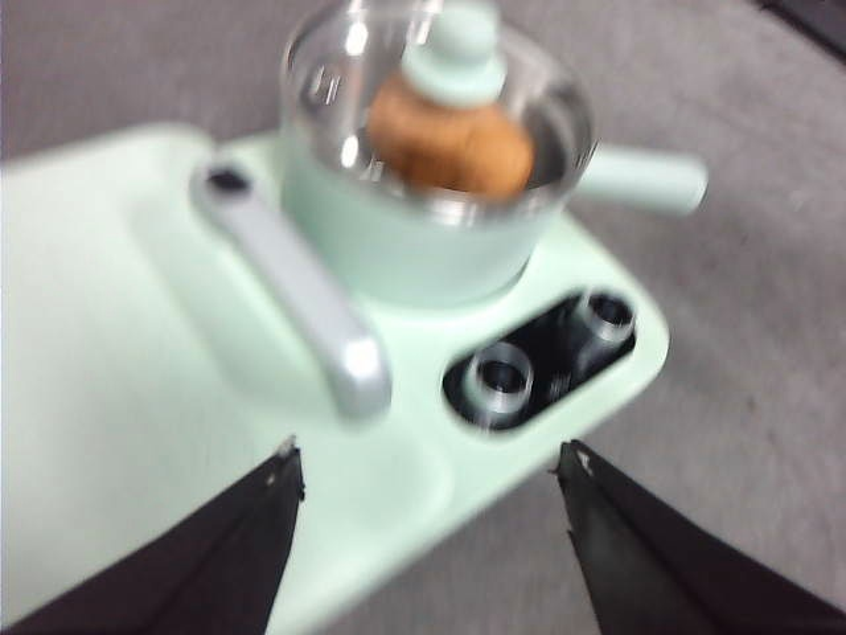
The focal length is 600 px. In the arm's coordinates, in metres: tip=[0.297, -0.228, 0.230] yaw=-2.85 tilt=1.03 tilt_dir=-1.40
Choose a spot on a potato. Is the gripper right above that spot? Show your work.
Potato: pixel (450, 139)
Where the gripper would land: (374, 583)
Gap right in the picture ≈ 0.021 m
Gap up in the picture ≈ 0.192 m
Picture right, in the arm's axes = (cos(yaw), sin(yaw)) = (cos(-2.85), sin(-2.85)) = (-0.958, -0.287)
Picture up, in the arm's axes = (-sin(yaw), cos(yaw)) = (0.287, -0.958)
Move = gap right × picture right + gap up × picture up = 0.021 × (-0.958, -0.287) + 0.192 × (0.287, -0.958) = (0.035, -0.190) m
Target = tip + move = (0.297, -0.228) + (0.035, -0.190) = (0.332, -0.418) m
Distance to move = √(0.035² + (-0.190)²) = 0.193 m
Lined up (within 0.02 m)? 0.193 ≥ 0.02, so no
